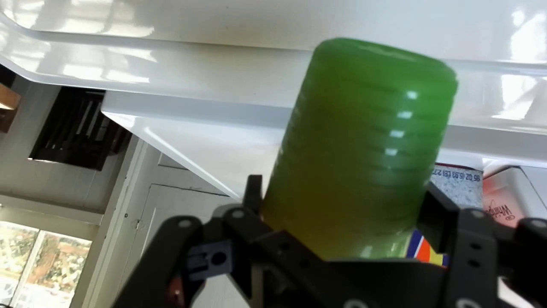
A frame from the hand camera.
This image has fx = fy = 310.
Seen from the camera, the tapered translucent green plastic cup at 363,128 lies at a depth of 11.9 cm.
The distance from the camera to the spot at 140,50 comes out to 26.1 cm.
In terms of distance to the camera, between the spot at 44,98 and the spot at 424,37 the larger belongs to the spot at 44,98.
